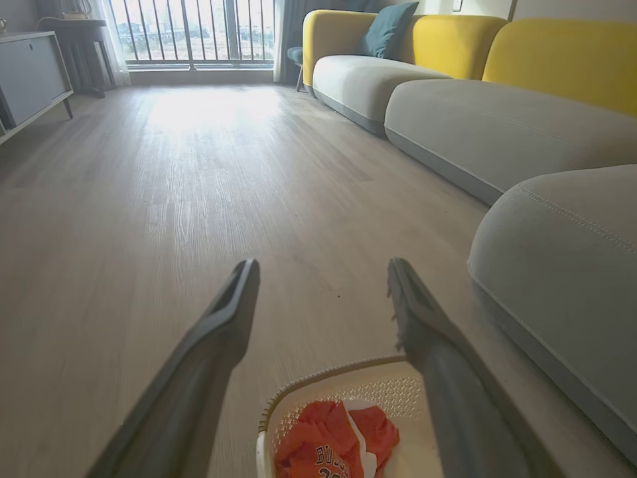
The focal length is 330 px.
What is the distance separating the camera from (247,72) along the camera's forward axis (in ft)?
10.855

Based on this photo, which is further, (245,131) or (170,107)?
(170,107)

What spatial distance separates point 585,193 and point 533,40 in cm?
137.4

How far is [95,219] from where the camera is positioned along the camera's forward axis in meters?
1.112

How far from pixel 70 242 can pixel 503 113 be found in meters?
1.479

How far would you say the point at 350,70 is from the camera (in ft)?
6.732

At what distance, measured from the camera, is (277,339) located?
71.7 cm

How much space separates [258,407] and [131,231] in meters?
0.750

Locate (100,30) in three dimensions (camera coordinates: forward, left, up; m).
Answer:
(2.489, 1.707, 1.634)

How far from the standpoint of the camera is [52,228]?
106.0 centimetres

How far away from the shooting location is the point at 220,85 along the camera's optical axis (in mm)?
3120

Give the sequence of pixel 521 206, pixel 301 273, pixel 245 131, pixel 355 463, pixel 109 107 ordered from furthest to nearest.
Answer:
pixel 109 107 → pixel 245 131 → pixel 301 273 → pixel 521 206 → pixel 355 463

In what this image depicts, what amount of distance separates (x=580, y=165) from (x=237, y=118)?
1958 millimetres

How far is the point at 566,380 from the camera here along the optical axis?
1.781ft

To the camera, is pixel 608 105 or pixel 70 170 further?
pixel 70 170

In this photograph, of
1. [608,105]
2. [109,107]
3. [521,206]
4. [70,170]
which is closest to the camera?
[521,206]

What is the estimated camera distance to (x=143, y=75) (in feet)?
9.839

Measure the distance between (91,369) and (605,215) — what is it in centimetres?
96.3

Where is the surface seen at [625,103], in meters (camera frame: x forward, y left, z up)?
(1.110, -1.148, 0.506)

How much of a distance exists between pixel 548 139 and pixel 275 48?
3114 mm

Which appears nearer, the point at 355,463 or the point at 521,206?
the point at 355,463

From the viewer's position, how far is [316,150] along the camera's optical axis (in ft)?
5.644

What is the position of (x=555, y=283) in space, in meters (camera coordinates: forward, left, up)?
(0.527, -0.400, -0.075)
